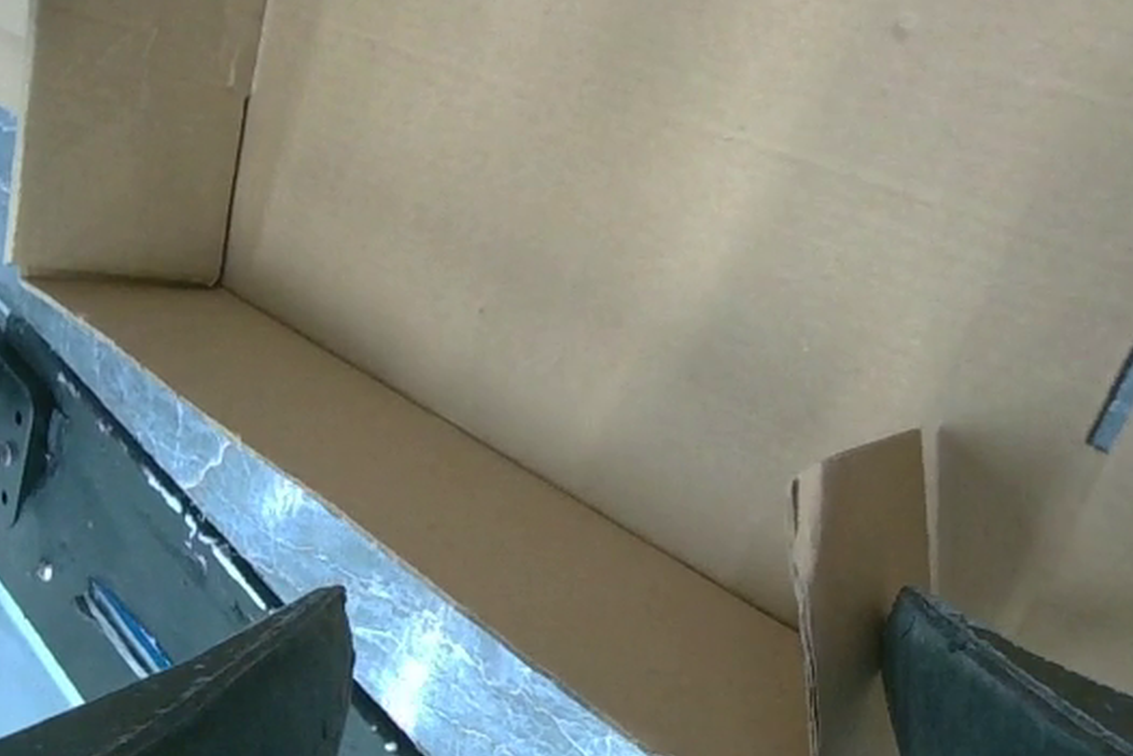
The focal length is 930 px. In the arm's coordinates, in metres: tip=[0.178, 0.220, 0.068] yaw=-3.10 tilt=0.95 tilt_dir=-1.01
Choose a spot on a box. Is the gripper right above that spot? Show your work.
Box: at (658, 276)
Where the gripper would land: (778, 556)
Error right in the image ≈ -0.030 m
Error up in the image ≈ 0.060 m
Image right, in the arm's axes = (cos(yaw), sin(yaw)) = (cos(-3.10), sin(-3.10)) = (-0.999, -0.042)
Image up, in the arm's axes = (-sin(yaw), cos(yaw)) = (0.042, -0.999)
Move = error right * image right + error up * image up = -0.030 * (-0.999, -0.042) + 0.060 * (0.042, -0.999) = (0.032, -0.059) m
New position = tip + move = (0.178, 0.220) + (0.032, -0.059) = (0.210, 0.161) m
Distance to move = sqrt(0.032^2 + (-0.059)^2) = 0.067 m
Lined up (within 0.02 m)? 0.067 >= 0.02, so no
